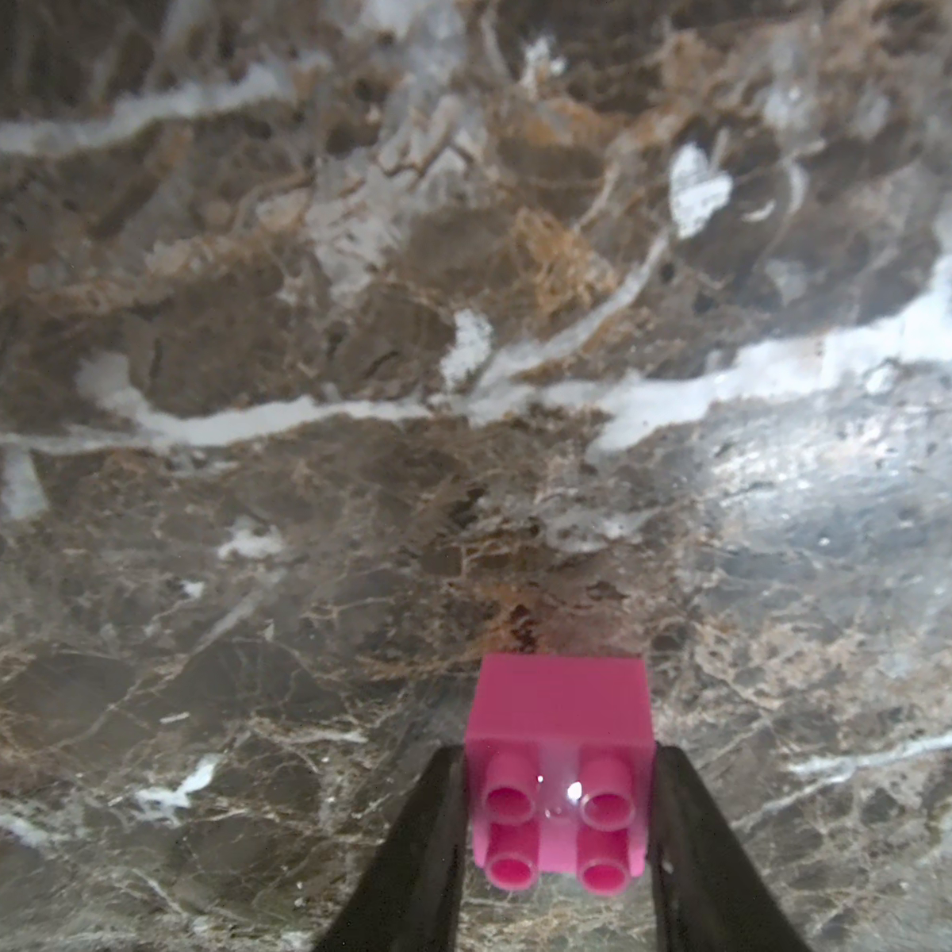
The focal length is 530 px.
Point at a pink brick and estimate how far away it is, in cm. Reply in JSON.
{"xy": [559, 722], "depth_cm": 8.8}
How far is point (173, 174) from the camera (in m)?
0.076
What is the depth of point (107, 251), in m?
0.080
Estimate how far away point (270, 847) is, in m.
0.130
